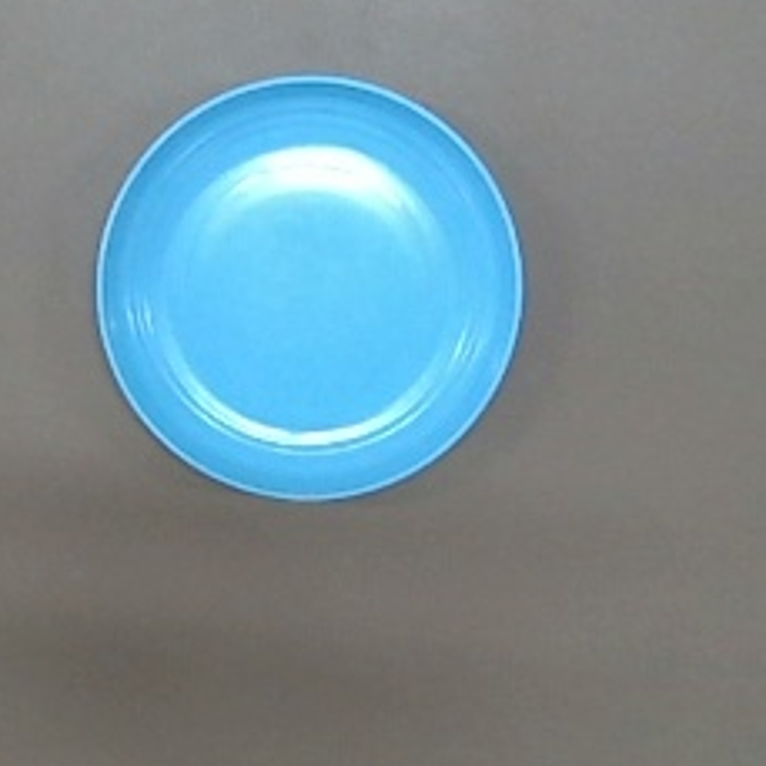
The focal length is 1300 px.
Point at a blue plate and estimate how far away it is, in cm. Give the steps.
Pixel: (309, 262)
Endpoints: (98, 287), (520, 287)
Apparent size = 520 - 98 = 422 px
Actual size ≈ 19.6 cm
Depth = focal length · actual size / apparent size = 1300 · 19.6 / 422 = 60.4 cm
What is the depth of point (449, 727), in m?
0.653
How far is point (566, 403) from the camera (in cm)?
63.2
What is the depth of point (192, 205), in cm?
61.0
